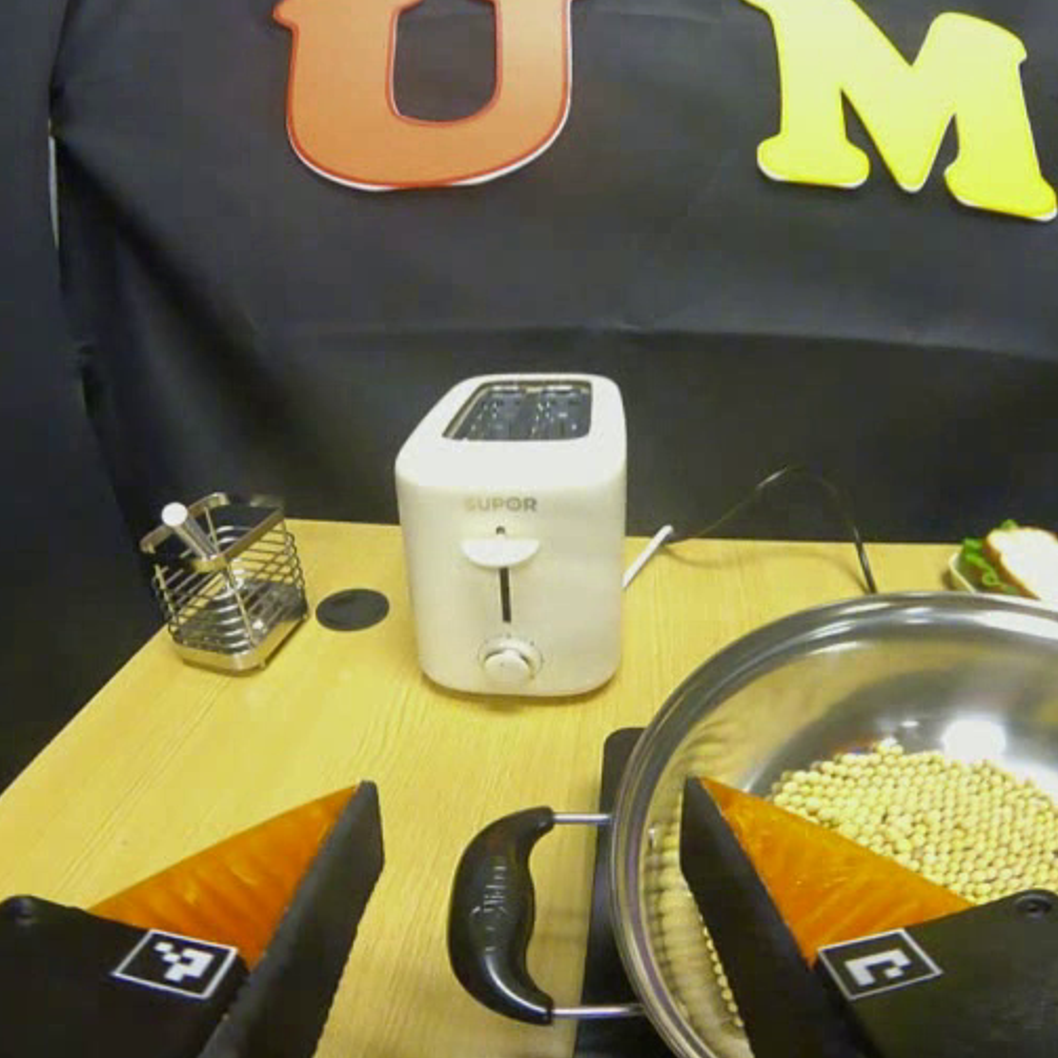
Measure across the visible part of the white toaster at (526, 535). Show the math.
True size ≈ 10.8 cm
Opposite edges: (402, 535), (623, 535)
Apparent size = 623 - 402 = 221 px
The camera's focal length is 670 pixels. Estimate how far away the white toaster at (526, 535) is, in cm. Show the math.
Distance from the camera = focal length * true size / apparent size = 670 * 10.8 / 221 = 32.7 cm
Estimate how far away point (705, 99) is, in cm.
49.5
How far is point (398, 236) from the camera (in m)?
0.541
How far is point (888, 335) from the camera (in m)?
0.557
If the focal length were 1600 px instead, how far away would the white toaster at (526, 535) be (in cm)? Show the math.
Distance from the camera = focal length * true size / apparent size = 1600 * 10.8 / 221 = 78.2 cm
